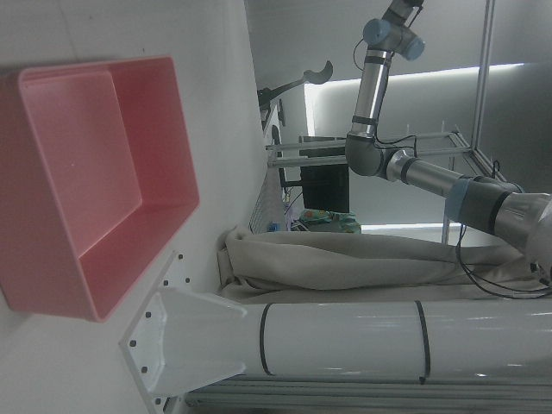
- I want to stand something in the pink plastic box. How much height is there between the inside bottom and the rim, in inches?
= 3.8
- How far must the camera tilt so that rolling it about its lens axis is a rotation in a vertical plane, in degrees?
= 9
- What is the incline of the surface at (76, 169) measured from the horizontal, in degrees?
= 1
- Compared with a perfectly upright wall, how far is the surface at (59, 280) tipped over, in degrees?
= 4
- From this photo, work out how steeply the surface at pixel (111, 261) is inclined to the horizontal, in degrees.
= 89
